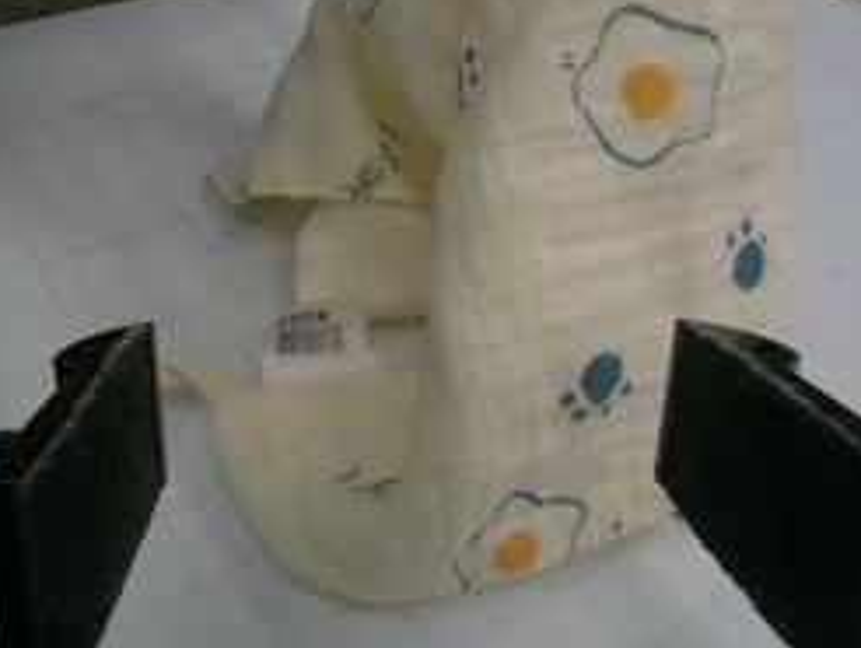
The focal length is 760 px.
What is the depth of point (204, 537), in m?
0.17
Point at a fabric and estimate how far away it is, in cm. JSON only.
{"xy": [530, 124], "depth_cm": 13.7}
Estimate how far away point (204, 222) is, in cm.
24.3
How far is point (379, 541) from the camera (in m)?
0.16
